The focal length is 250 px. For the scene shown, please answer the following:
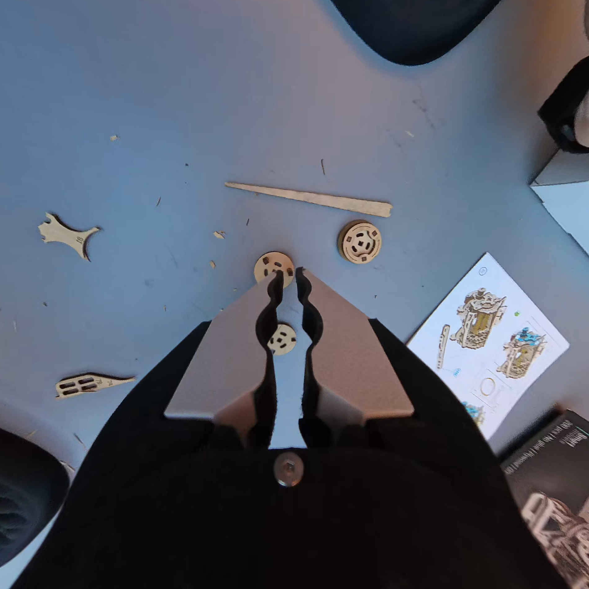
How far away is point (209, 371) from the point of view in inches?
2.96

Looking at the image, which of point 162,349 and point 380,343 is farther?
point 162,349

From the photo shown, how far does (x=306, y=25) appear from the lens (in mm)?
127

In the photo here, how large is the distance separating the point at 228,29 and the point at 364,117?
81 mm

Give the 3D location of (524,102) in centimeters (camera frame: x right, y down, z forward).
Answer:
(14.3, -12.0, 15.8)

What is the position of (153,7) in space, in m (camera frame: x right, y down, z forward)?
(-0.065, -0.132, 0.115)

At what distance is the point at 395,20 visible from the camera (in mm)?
121

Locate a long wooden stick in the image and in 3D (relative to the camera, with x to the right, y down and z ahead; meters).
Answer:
(308,199), at (0.008, -0.057, 0.152)

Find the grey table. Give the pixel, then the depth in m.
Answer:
(220, 93), 0.130 m

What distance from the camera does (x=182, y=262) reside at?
15.2 cm

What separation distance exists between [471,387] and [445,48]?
24.3cm

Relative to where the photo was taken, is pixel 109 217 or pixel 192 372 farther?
pixel 109 217

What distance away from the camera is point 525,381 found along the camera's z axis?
235 millimetres

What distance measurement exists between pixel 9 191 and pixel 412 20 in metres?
0.218

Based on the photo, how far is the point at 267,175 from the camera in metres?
0.146

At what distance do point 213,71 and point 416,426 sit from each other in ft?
0.571

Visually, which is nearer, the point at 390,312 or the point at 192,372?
the point at 192,372

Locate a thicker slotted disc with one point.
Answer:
(359, 242)

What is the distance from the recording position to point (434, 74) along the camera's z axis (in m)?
0.144

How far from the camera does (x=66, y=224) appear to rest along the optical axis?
13.6 centimetres

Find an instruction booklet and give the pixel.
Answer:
(488,344)

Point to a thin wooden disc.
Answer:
(269,266)
